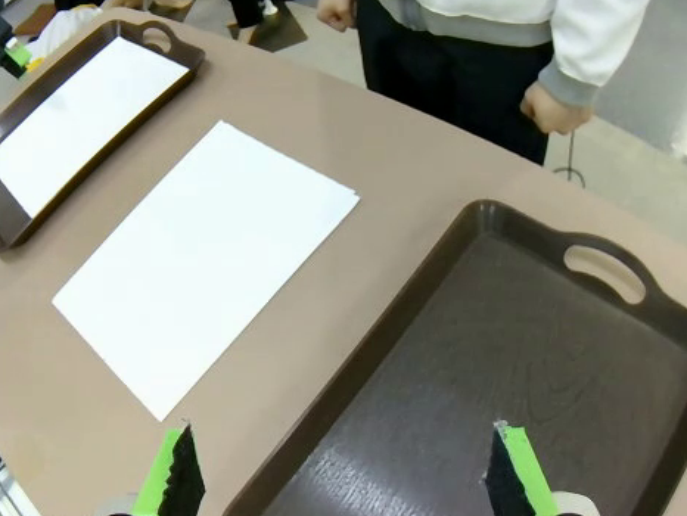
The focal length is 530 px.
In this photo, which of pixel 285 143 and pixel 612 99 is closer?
pixel 285 143

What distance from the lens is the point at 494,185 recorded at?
0.530 m

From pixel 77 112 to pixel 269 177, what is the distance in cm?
35.8

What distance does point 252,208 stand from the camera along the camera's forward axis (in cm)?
56.0

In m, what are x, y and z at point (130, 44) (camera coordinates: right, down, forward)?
(-0.341, -0.345, 0.762)

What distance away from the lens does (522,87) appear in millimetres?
710

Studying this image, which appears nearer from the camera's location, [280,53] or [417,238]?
[417,238]

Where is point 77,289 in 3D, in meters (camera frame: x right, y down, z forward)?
(-0.299, 0.033, 0.545)

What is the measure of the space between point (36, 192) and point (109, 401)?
337 millimetres

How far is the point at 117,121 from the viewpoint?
2.198 feet

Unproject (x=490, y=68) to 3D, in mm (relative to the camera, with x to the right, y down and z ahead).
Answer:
(204, -266, 692)

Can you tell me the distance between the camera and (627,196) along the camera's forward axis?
151.7 cm

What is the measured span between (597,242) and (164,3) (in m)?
2.455

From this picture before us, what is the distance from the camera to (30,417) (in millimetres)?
476

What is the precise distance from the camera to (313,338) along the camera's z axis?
47.6 centimetres

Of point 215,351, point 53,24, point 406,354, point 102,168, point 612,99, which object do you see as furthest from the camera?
point 53,24

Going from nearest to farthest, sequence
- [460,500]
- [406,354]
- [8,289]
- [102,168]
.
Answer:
[460,500]
[406,354]
[8,289]
[102,168]

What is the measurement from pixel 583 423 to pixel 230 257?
0.369 m

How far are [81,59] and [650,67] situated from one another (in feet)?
6.561

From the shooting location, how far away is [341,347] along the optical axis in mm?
468

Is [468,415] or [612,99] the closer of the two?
[468,415]

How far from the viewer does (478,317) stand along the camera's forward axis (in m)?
0.457

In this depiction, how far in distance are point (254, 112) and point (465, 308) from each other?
35.9cm
